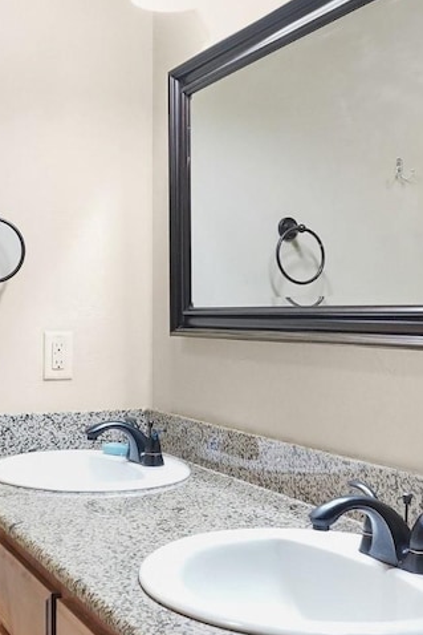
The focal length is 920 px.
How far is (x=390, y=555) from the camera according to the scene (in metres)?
1.17

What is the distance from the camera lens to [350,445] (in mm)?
1560

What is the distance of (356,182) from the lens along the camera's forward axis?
157cm

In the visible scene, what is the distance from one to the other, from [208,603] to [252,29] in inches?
49.1

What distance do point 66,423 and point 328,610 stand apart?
1.20 m

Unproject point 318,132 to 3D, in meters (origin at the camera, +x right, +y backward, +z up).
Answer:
(0.19, -1.69, 0.32)

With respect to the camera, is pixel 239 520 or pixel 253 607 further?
pixel 239 520

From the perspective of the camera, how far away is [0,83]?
2.29 metres

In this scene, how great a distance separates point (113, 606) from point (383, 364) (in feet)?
2.18

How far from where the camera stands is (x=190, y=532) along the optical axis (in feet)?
4.62

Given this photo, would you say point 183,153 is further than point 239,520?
Yes

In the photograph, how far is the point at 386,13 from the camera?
59.3 inches

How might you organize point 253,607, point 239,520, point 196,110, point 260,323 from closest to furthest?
point 253,607 < point 239,520 < point 260,323 < point 196,110

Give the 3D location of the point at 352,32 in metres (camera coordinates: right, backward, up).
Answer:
(0.23, -1.60, 0.46)

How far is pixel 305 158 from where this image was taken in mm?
1727

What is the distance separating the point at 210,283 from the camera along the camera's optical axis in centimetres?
208

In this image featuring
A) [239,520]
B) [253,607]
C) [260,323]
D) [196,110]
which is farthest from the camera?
[196,110]

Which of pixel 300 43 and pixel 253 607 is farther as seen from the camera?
pixel 300 43

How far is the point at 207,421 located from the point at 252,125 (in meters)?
0.64

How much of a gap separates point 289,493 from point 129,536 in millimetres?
424

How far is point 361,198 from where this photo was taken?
1557mm

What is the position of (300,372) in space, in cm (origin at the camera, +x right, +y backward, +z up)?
(17, -172, -10)

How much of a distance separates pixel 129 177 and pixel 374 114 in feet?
3.37
